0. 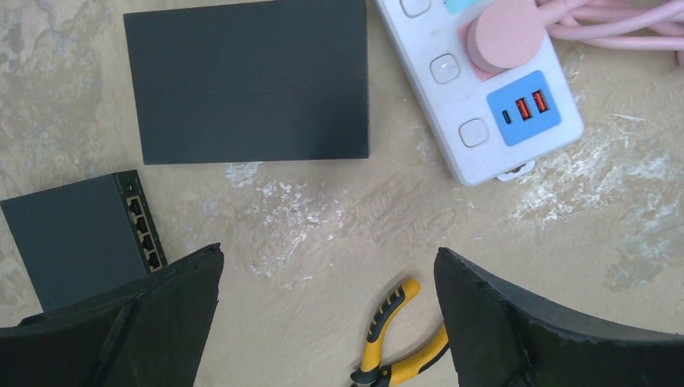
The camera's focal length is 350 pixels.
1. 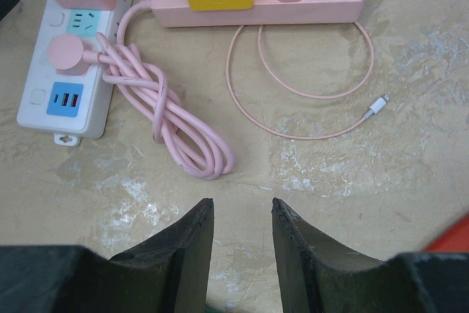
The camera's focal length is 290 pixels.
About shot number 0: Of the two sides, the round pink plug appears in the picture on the right.
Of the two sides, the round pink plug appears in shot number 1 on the left.
